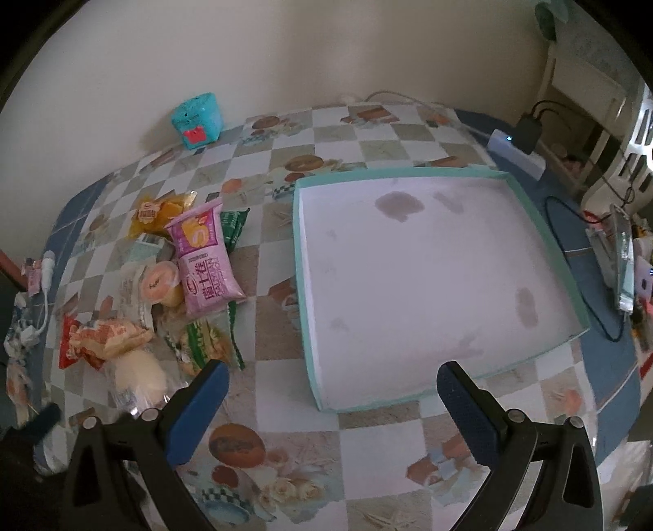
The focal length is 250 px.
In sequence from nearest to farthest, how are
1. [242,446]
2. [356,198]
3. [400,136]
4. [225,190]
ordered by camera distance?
[242,446] → [356,198] → [225,190] → [400,136]

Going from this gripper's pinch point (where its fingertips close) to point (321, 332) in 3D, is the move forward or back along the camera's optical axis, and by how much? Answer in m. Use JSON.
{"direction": "forward", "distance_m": 0.079}

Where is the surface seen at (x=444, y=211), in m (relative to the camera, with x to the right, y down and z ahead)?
(0.131, -0.088, 0.260)

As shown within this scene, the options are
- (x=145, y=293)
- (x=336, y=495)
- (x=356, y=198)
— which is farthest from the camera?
(x=356, y=198)

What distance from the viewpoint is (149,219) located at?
24.1 centimetres

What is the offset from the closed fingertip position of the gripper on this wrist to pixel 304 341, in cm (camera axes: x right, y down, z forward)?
(-2.0, 0.2, 4.6)

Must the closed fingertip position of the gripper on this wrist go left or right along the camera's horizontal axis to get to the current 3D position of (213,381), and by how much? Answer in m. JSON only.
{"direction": "left", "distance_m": 0.049}

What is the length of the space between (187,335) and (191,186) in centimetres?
24.6

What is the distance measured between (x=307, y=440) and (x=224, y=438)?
73 mm

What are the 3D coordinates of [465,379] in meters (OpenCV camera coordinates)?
(0.052, 0.035, 0.083)

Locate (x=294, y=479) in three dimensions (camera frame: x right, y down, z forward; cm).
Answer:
(-2.9, 15.0, 15.3)

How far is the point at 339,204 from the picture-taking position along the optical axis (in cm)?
27.0

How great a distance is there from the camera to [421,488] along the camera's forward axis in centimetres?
13.9

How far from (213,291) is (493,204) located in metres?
0.338

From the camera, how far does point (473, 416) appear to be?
6.9cm

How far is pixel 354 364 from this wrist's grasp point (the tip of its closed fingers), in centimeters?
7.2

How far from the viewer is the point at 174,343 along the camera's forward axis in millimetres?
211

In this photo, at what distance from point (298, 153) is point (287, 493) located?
0.400 meters

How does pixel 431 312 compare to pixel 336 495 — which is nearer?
pixel 336 495

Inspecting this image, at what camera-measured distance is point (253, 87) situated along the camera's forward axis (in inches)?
13.76

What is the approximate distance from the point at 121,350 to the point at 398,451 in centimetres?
26.1

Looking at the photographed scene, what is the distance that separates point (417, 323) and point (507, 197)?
9.30 inches

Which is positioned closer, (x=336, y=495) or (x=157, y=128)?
(x=336, y=495)

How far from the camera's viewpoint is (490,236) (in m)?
0.242

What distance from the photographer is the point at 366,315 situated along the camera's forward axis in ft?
0.694

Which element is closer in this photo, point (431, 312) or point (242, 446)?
point (242, 446)

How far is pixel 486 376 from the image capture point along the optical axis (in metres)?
0.178
